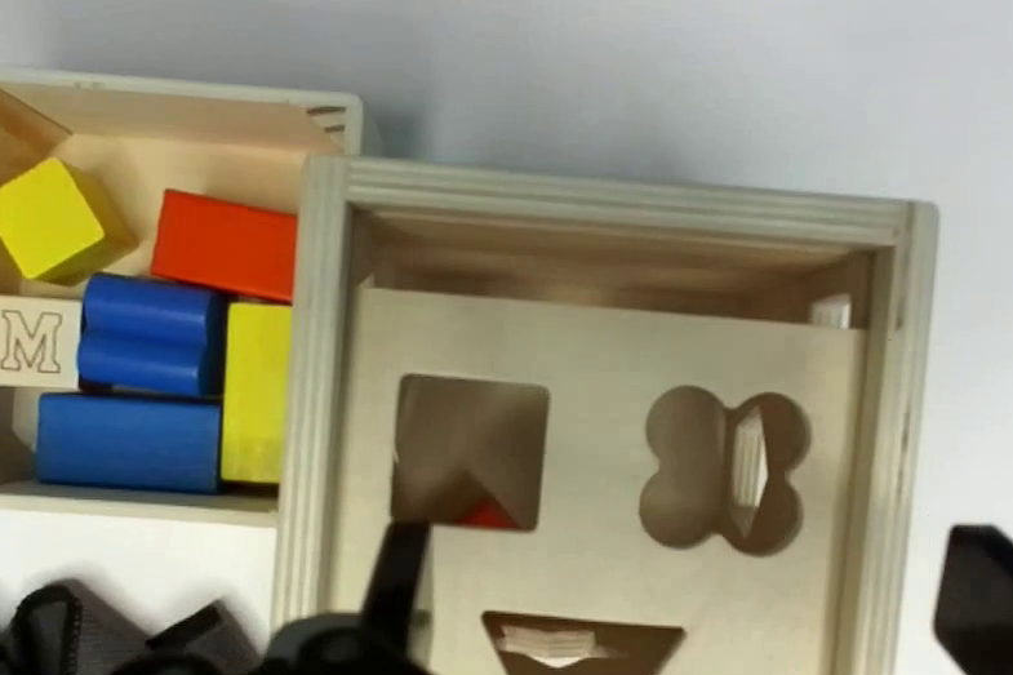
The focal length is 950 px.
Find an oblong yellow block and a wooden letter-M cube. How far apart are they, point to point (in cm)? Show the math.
Oblong yellow block: pixel (258, 391), depth ≈ 31.0 cm
Wooden letter-M cube: pixel (34, 342), depth ≈ 31.1 cm
Gap in the image plane ≈ 7.6 cm
Depth gap = 31.1 − 31.0 = 0.1 cm
Distance = √(gap in the image plane² + depth gap²) = √(7.6² + 0.1²) = 7.6 cm
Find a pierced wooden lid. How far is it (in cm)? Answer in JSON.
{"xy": [592, 496], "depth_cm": 19.4}
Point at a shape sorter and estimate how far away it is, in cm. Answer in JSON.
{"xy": [626, 195], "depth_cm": 18.7}
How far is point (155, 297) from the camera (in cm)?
30.7
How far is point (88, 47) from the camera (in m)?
0.338
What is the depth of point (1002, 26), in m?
0.346
